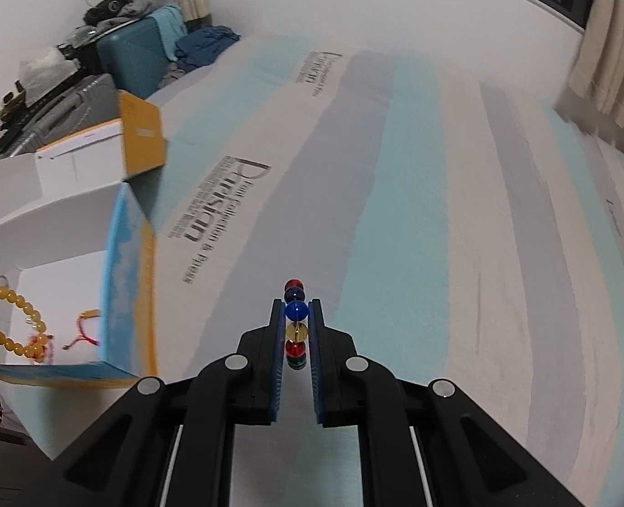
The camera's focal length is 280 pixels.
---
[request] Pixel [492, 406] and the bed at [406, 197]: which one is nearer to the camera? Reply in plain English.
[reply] Pixel [492, 406] is closer to the camera.
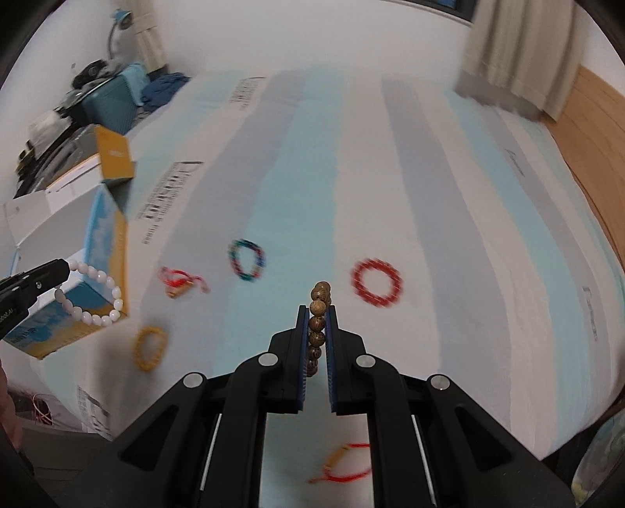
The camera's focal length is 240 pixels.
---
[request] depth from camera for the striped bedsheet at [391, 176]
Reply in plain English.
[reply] Estimated at 49.0 cm.
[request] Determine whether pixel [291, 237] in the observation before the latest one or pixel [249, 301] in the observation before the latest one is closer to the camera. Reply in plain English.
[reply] That would be pixel [249, 301] in the observation before the latest one.
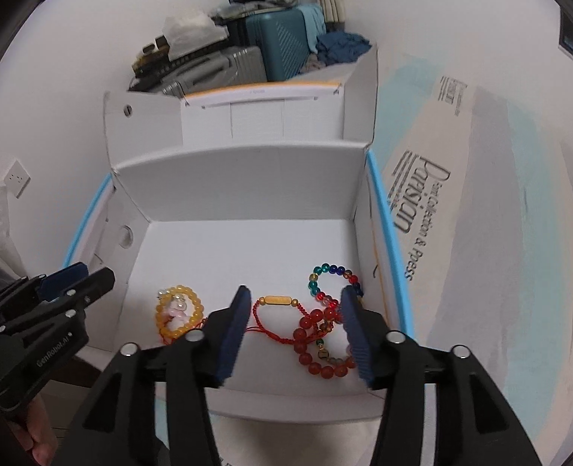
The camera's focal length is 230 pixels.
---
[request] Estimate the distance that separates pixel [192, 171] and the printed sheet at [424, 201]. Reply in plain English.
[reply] Straight line: 33.8 cm.
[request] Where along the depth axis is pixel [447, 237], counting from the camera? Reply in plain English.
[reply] Approximately 27.6 cm.
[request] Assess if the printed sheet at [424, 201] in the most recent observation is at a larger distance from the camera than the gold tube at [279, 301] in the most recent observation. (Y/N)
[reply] Y
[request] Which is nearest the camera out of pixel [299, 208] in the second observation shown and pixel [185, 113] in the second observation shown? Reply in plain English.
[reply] It looks like pixel [299, 208] in the second observation shown is nearer.
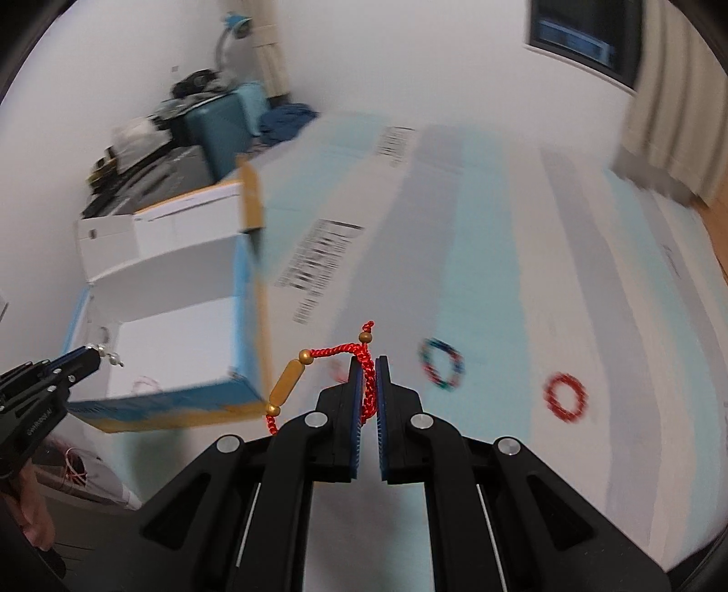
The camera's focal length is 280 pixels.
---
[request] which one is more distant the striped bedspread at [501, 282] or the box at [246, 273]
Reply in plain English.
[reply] The striped bedspread is deeper.
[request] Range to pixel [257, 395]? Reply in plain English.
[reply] Its depth is about 26.5 cm.
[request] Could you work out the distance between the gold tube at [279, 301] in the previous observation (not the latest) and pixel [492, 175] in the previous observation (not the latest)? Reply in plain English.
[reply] Roughly 50.2 cm.
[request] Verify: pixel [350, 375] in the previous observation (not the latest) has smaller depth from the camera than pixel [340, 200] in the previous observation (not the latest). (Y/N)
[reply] Y
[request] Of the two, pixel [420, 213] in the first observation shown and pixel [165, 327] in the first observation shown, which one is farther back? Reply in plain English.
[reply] It would be pixel [420, 213] in the first observation shown.
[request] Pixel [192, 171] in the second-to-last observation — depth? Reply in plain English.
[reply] Around 25.8 cm.
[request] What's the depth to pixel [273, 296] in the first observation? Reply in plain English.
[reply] Close to 34.5 cm.
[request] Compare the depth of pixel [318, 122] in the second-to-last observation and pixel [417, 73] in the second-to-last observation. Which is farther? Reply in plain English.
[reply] The more distant is pixel [417, 73] in the second-to-last observation.
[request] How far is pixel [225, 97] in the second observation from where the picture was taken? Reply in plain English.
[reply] Depth: 72.8 cm.
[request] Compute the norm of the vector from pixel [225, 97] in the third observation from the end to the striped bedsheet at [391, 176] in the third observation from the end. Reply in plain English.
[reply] They're about 71.1 cm apart.
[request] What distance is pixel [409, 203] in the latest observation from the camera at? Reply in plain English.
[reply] I'd estimate 63.0 cm.
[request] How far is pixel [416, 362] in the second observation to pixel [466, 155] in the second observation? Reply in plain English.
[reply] It comes to 61.1 cm.
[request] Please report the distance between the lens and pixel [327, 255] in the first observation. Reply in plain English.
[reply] Depth: 38.6 cm.
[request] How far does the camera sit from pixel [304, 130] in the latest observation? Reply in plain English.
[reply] The camera is 93.6 cm from pixel [304, 130] in the latest observation.
